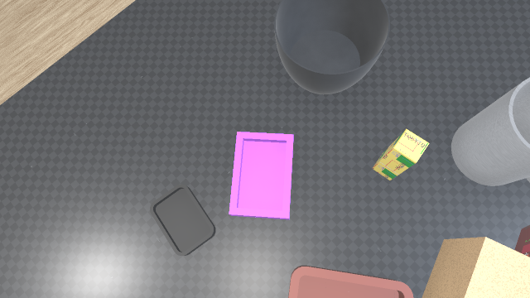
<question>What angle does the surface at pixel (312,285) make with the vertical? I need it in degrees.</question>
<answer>90</answer>
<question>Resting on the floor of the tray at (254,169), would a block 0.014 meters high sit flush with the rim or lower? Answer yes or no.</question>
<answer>No.</answer>
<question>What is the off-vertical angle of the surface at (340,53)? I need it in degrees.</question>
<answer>90</answer>
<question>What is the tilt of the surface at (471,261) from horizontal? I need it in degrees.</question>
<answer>90</answer>
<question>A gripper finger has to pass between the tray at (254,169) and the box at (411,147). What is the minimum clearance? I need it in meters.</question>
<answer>0.092</answer>
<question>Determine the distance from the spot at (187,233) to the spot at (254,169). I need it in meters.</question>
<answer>0.105</answer>
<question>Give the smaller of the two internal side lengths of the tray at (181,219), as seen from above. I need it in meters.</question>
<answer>0.043</answer>
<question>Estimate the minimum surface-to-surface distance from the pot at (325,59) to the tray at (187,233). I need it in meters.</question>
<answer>0.174</answer>
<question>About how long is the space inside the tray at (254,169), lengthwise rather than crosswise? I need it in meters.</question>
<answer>0.080</answer>
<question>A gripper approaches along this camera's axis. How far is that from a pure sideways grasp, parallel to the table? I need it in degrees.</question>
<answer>74</answer>
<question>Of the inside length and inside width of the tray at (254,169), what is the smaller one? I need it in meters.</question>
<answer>0.050</answer>
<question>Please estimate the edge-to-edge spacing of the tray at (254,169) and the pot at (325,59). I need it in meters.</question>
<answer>0.055</answer>
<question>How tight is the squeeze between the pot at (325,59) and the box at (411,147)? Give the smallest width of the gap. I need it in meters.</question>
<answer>0.075</answer>
